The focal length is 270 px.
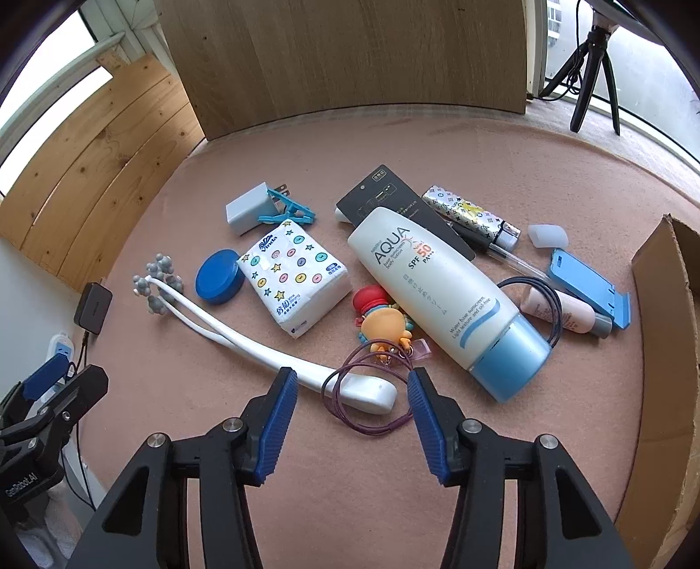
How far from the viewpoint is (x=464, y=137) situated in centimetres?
23.5

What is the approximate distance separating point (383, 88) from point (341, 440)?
1.335 feet

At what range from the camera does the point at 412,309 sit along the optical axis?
0.495 ft

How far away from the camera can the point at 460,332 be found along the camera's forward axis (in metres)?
0.131

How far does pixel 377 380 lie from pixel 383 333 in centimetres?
2.7

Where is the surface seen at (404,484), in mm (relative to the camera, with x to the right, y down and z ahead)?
(30, 102, 126)

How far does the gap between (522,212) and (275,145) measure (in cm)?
31.1

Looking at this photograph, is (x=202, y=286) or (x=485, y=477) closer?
(x=485, y=477)

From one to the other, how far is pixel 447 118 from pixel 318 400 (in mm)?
334

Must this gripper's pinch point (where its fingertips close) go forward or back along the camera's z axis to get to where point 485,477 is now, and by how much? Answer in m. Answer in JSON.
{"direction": "back", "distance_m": 0.079}

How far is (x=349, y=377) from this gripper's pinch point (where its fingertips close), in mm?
12

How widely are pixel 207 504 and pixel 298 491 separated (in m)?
0.115

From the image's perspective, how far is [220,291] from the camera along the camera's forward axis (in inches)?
7.87

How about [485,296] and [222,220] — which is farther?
[222,220]

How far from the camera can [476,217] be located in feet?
0.577

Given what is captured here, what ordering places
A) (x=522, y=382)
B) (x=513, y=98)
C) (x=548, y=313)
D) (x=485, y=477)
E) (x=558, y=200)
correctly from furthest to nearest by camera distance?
(x=513, y=98) > (x=558, y=200) > (x=548, y=313) > (x=522, y=382) > (x=485, y=477)

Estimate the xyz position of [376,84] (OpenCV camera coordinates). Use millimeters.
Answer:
(34, -304, 282)

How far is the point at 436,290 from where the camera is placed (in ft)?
0.458

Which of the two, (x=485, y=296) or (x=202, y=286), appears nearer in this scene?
(x=485, y=296)

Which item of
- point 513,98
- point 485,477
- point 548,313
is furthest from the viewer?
point 513,98

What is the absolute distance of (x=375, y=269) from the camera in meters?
0.165

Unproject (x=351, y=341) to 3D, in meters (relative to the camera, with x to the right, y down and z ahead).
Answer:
(0.000, 0.024, 0.170)

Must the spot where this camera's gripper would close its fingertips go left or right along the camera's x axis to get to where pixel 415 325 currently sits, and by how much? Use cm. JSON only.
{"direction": "right", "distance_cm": 3.9}

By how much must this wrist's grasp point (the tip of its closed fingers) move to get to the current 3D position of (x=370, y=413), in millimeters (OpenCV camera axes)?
(10, 27, 19)

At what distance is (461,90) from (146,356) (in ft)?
1.611

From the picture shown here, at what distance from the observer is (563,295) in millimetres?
129

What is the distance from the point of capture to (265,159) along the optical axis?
0.299 meters
